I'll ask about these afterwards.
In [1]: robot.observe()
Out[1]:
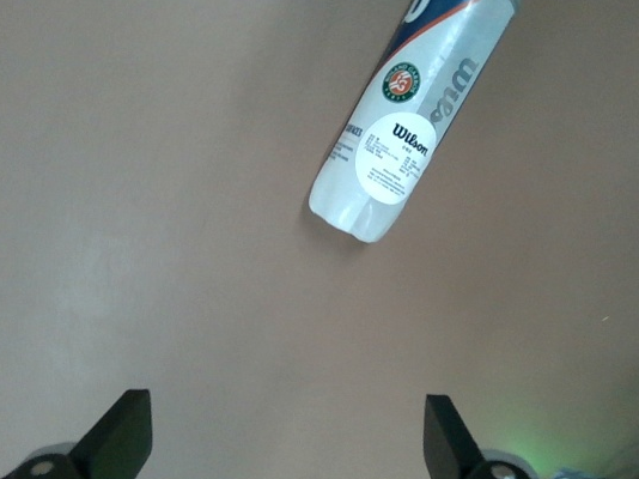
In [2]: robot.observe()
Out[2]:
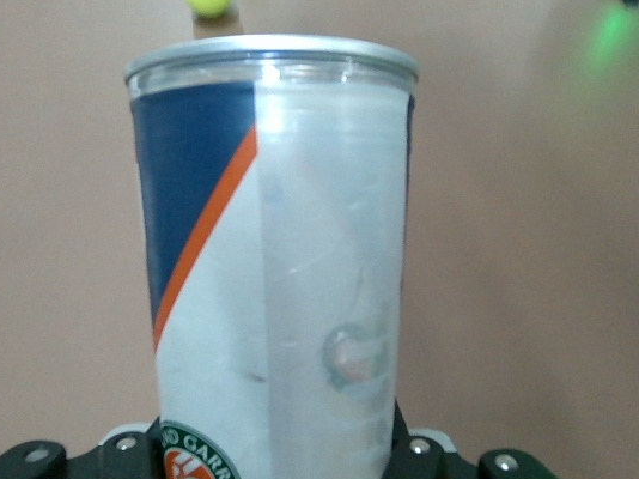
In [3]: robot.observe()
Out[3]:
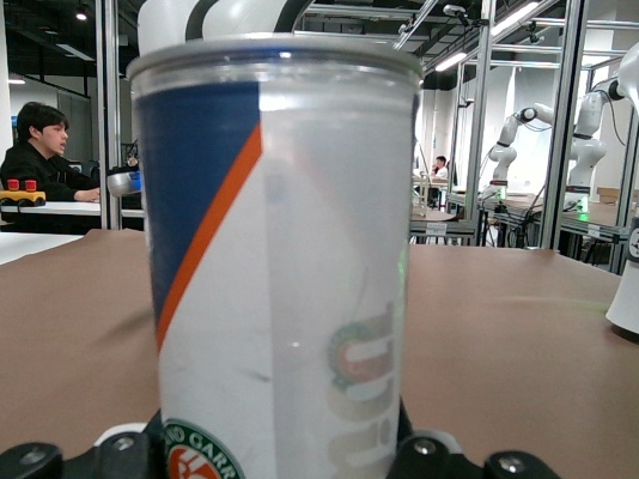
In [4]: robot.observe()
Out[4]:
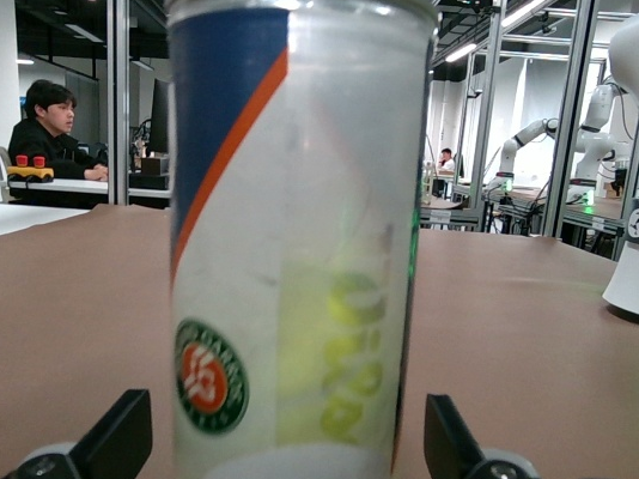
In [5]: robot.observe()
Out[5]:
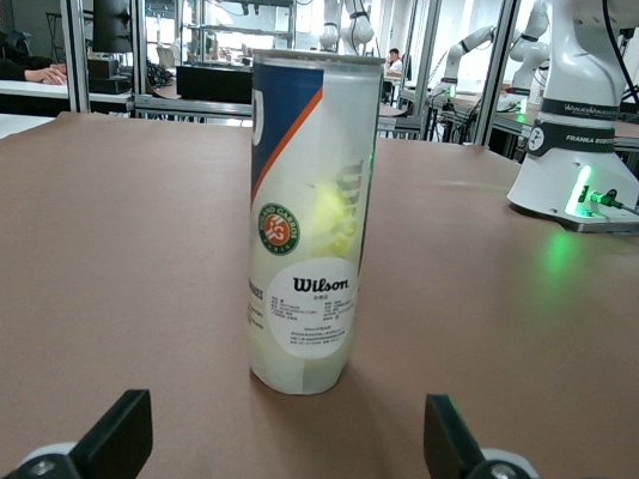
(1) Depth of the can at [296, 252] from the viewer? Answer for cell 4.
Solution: 10.7 cm
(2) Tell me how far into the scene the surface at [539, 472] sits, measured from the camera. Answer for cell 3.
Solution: 10.3 cm
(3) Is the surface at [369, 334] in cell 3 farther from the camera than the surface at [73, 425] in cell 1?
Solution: no
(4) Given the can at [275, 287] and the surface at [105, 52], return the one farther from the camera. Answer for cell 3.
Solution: the surface at [105, 52]
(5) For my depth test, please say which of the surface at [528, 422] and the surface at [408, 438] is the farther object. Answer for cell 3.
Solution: the surface at [528, 422]
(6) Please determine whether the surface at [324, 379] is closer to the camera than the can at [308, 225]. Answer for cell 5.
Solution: no
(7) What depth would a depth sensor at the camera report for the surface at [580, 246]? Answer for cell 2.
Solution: 40.2 cm
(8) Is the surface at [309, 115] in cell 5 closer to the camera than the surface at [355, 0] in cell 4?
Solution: no
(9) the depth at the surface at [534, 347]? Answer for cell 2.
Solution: 34.9 cm
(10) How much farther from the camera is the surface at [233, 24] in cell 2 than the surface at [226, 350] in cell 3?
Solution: 53.1 cm
